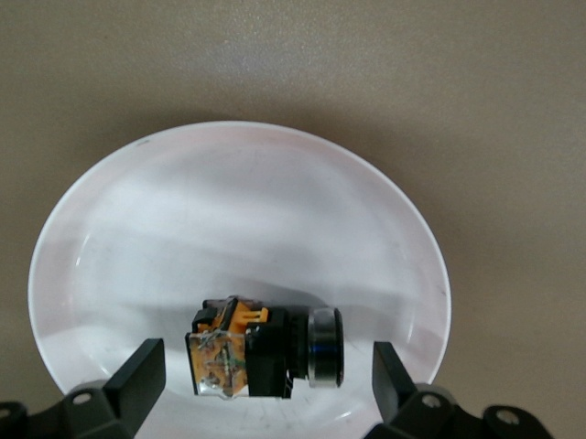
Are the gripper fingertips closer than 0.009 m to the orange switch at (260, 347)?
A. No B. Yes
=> A
